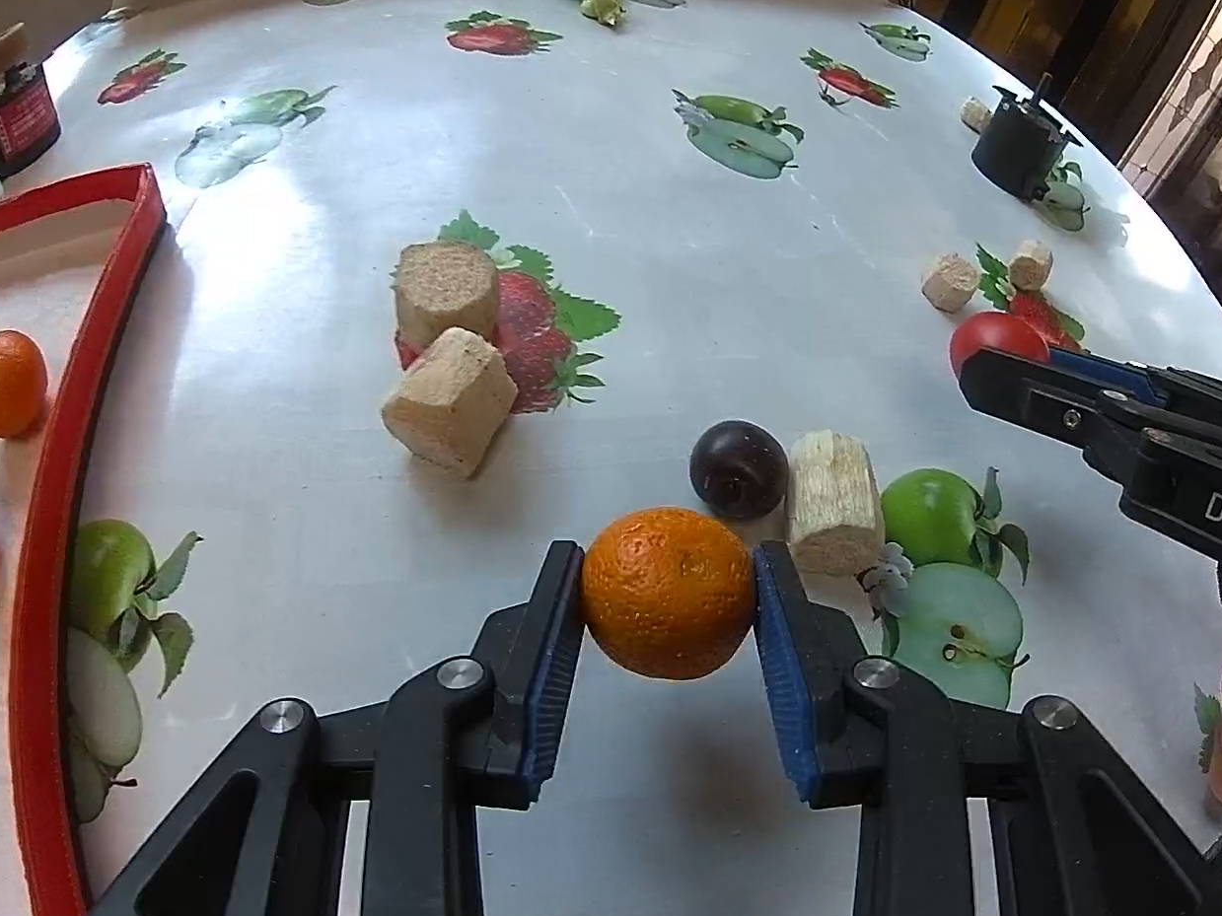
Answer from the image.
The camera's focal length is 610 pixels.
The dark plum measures 2.7 cm across.
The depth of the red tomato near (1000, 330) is 16.9 cm.
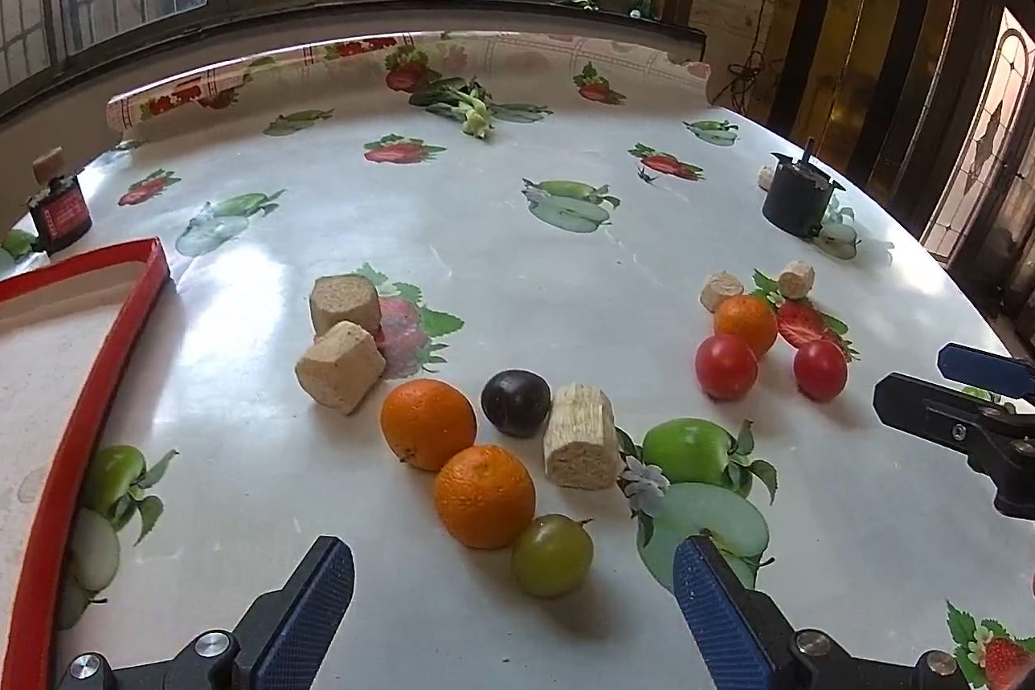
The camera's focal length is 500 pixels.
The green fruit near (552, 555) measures 2.6 cm across.
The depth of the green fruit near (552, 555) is 15.2 cm.
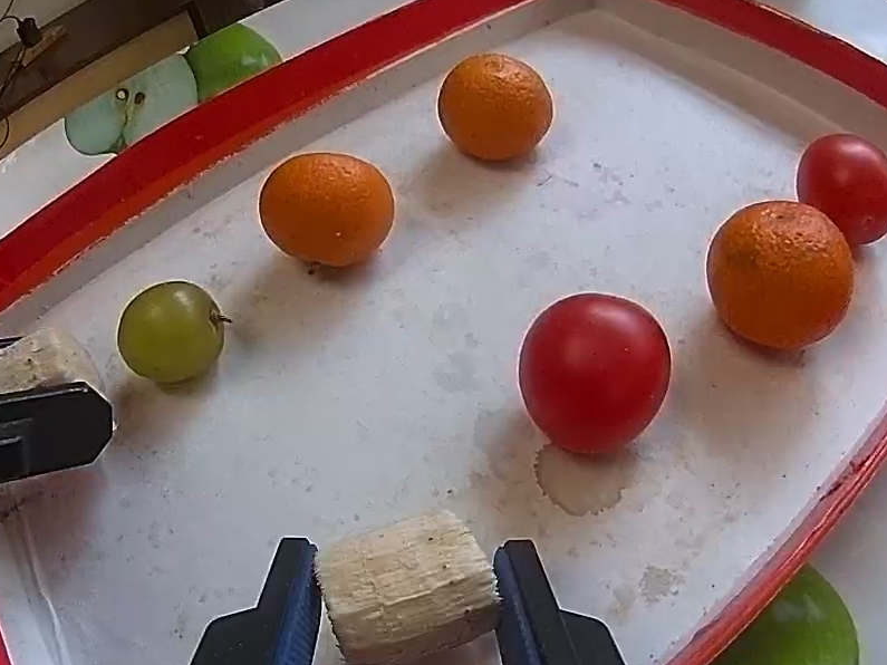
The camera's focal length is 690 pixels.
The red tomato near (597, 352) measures 3.1 cm across.
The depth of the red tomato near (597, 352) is 13.0 cm.
